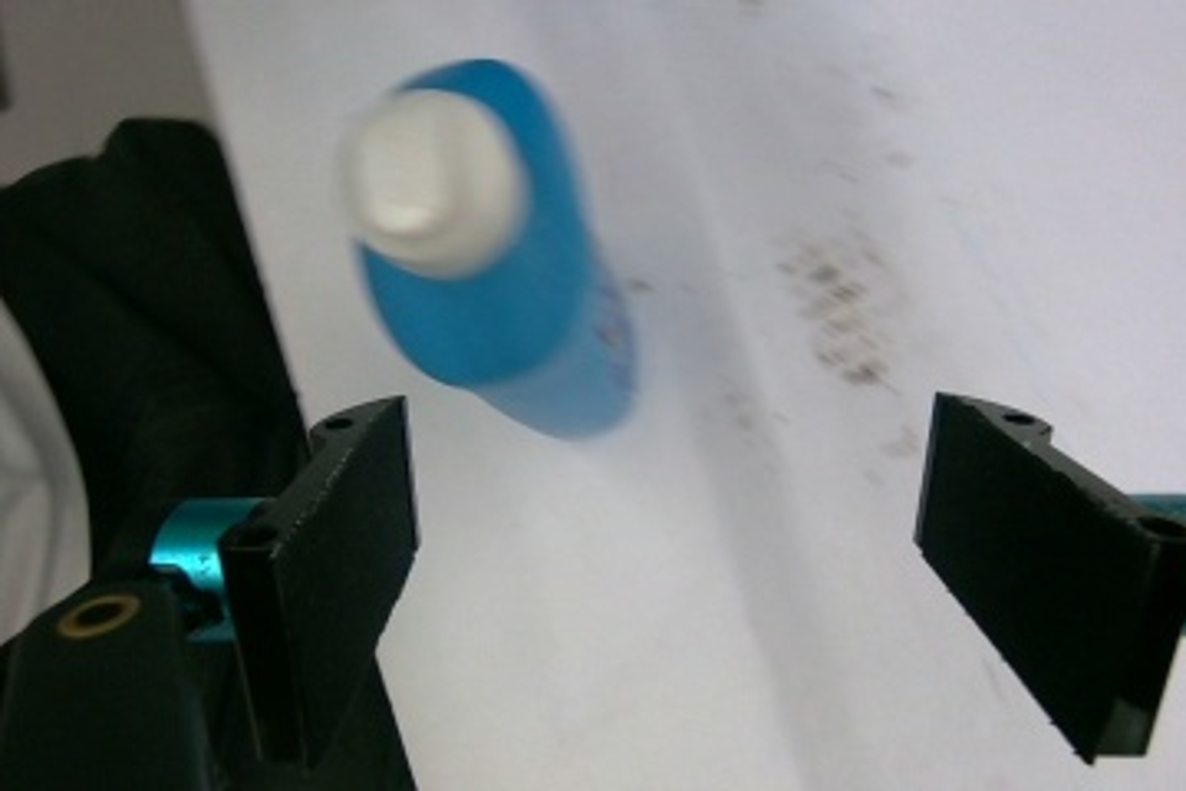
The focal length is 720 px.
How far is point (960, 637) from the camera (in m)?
0.28
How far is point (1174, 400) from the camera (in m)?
0.29
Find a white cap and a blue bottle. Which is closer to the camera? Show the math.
White cap: pixel (436, 173), depth ≈ 12.4 cm
Blue bottle: pixel (492, 288), depth ≈ 14.6 cm
Compare the depths: 12.4 < 14.6
Answer: white cap
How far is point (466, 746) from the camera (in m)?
0.30
